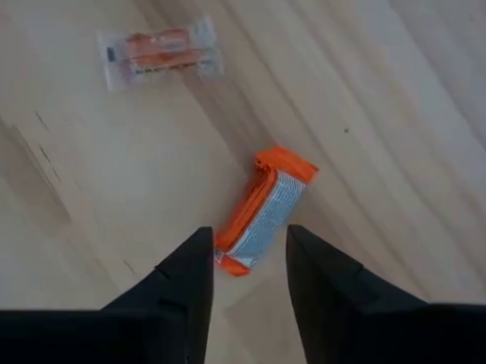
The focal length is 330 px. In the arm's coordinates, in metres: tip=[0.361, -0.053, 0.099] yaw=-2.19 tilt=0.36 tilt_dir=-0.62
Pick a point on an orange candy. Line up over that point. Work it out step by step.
Orange candy: pixel (265, 210)
Going straight down, the gripper lands at: (226, 210)
Error right in the picture ≈ 0.024 m
Error up in the picture ≈ 0.001 m
Picture right, in the arm's axes = (cos(yaw), sin(yaw)) = (cos(-2.19), sin(-2.19)) = (-0.580, -0.814)
Picture up, in the arm's axes = (-sin(yaw), cos(yaw)) = (0.814, -0.580)
Move = error right · picture right + error up · picture up = 0.024 · (-0.580, -0.814) + 0.001 · (0.814, -0.580) = (-0.013, -0.020) m
Target = tip + move = (0.361, -0.053) + (-0.013, -0.020) = (0.348, -0.073) m
Length of the move = √((-0.013)² + (-0.020)²) = 0.024 m
Lined up before moving (within 0.02 m)? 0.024 ≥ 0.02, so no
